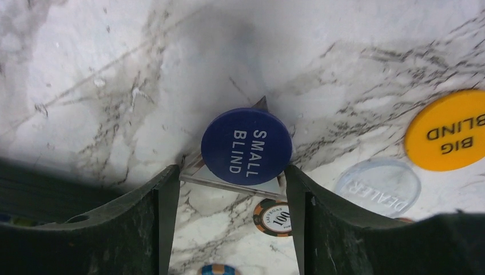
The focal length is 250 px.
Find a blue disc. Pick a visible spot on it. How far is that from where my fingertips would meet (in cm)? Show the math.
Where the fingertips would meet: pixel (235, 170), depth: about 14.9 cm
Blue disc: pixel (246, 140), depth: about 11.8 cm
Forward = object depth - fingertip depth = 11.8 - 14.9 = -3.1 cm
Right of the fingertips: about 0.7 cm
Down from the fingertips: about -1.8 cm
Distance = sqrt(forward^2 + right^2 + down^2) = sqrt((-3.1)^2 + 0.7^2 + (-1.8)^2) = 3.7 cm
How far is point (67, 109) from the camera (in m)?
0.135
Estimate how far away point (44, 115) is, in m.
0.137
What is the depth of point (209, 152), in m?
0.122
